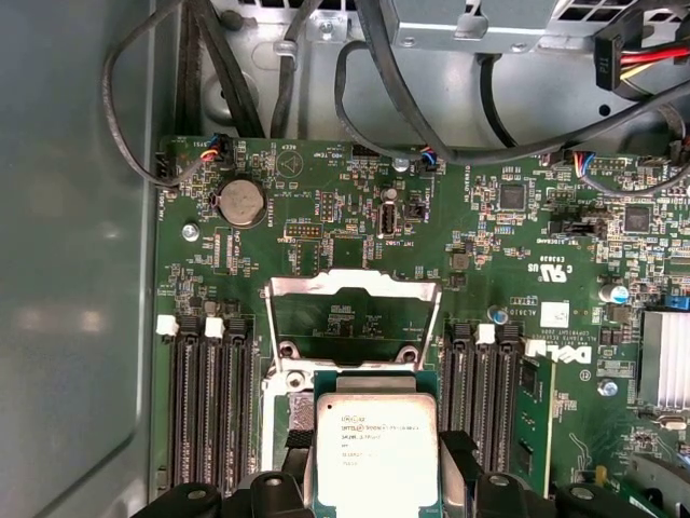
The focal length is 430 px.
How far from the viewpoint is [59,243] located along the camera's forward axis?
0.437 ft

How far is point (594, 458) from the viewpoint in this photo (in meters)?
0.196

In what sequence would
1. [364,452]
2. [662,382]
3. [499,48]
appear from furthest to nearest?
[662,382] → [364,452] → [499,48]

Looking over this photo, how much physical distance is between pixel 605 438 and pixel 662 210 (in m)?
0.108

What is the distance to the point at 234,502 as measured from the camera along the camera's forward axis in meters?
0.100

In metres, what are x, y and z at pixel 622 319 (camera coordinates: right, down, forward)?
(0.125, 0.025, 0.191)

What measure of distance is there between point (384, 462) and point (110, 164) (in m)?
0.147

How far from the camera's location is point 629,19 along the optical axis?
0.152 metres

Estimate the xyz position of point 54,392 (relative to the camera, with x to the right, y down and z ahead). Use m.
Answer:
(-0.093, 0.041, 0.134)

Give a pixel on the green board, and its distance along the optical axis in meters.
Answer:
[325, 216], 0.195 meters

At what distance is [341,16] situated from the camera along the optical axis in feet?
0.653

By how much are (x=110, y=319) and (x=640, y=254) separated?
231mm

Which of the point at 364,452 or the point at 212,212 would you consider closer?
the point at 364,452

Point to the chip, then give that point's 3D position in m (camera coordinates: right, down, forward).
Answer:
(376,454), at (0.011, 0.064, 0.143)

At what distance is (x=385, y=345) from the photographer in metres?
0.196

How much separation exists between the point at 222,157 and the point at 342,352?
10.1cm

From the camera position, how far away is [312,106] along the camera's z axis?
20.8 centimetres

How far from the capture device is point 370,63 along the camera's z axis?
0.207 metres

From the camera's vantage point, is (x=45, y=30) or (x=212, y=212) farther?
(x=212, y=212)
